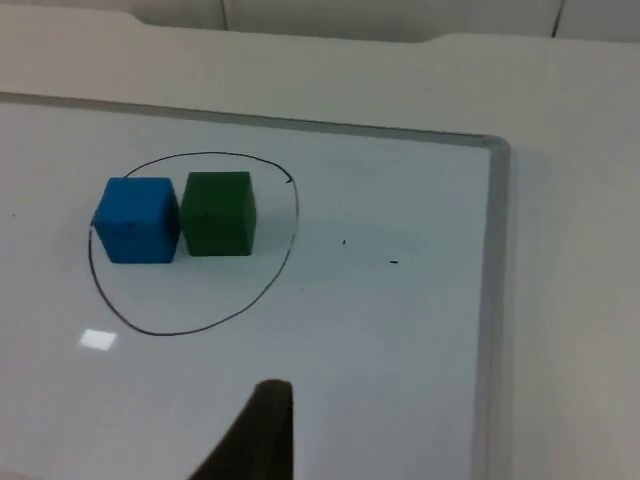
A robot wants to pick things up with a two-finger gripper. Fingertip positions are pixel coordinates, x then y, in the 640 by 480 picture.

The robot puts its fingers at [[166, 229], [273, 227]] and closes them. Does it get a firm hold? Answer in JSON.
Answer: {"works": false, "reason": "blocked"}

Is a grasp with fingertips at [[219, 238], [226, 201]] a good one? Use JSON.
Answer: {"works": false, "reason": "too_narrow"}

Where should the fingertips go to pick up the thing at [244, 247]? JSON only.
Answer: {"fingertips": [[177, 243], [267, 201]]}

